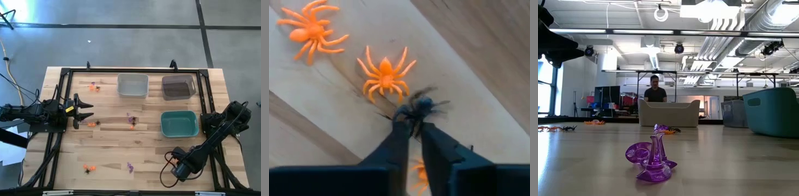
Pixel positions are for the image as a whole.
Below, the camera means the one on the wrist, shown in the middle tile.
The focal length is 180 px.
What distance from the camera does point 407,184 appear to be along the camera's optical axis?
12.6 centimetres

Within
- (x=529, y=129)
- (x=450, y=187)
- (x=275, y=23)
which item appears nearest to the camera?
(x=450, y=187)

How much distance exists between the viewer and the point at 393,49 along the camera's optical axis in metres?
0.093

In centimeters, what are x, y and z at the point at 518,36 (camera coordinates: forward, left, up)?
(9.2, -6.2, 3.2)

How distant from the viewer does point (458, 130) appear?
0.364 ft

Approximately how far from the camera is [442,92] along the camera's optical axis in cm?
10.2

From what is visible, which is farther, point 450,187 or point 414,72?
point 414,72

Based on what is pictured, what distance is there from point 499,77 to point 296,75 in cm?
11.3

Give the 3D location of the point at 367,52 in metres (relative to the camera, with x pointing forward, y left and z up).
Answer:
(0.092, 0.017, 0.024)

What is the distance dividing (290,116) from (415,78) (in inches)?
3.04

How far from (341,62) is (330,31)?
0.052 ft

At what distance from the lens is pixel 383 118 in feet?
0.350

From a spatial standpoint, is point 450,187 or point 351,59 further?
point 351,59

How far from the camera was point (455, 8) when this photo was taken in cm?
8.7

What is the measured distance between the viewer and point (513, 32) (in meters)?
0.091

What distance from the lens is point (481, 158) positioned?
0.206 ft
